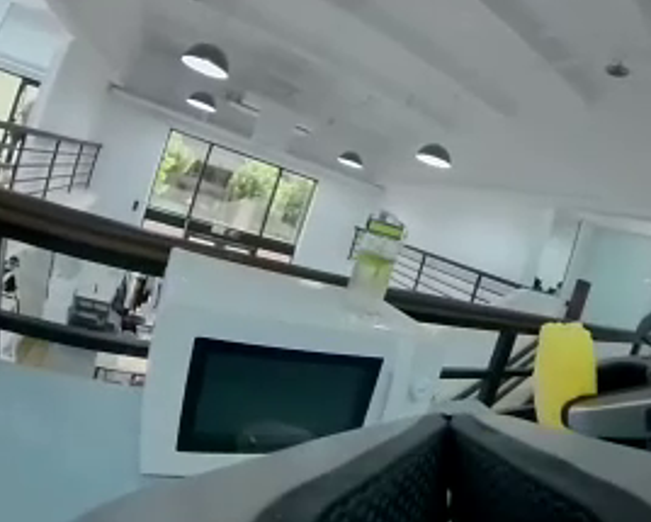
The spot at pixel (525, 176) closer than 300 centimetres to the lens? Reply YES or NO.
NO
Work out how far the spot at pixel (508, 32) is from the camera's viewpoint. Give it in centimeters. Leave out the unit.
324
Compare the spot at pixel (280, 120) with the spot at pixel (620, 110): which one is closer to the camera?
spot at pixel (620, 110)
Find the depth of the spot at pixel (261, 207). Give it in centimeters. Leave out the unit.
707
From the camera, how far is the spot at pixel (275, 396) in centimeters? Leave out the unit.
50
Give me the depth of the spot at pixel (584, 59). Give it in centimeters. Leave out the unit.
298
